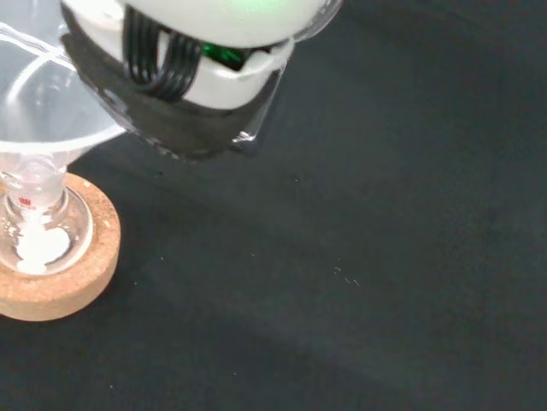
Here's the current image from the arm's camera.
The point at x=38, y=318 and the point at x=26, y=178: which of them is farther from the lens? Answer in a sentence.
The point at x=38, y=318, it's more distant.
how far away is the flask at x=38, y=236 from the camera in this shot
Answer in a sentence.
Its depth is about 26.1 centimetres.
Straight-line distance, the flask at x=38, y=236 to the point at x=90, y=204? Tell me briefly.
Around 4.0 centimetres, point to point.
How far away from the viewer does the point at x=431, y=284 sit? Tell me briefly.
Close to 37.4 centimetres.
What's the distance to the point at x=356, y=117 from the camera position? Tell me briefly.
Somewhere near 43.5 centimetres.
